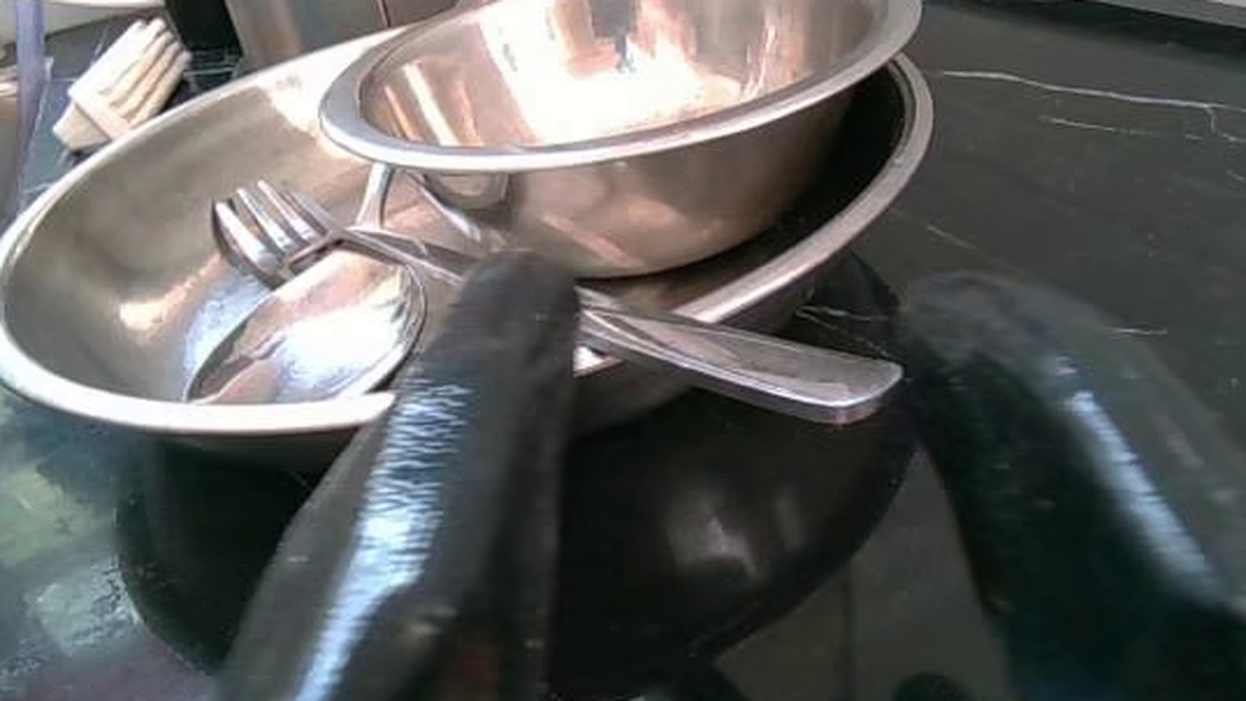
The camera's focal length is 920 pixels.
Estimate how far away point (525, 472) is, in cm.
6.7
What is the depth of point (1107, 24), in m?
0.297
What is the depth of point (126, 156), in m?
0.219
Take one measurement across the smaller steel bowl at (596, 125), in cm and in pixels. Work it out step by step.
Real size ~ 8.5 cm
Endpoints: (399, 167), (885, 65)
Size in the image = sqrt((885 - 399)**2 + (167 - 65)**2) = 497 px
